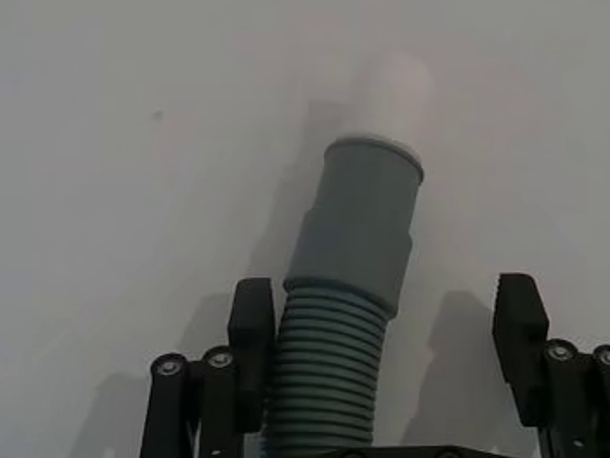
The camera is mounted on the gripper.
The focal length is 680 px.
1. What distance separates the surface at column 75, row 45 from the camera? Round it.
about 7 inches
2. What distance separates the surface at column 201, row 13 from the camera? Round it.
about 7 inches
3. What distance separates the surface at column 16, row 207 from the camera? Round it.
about 6 inches
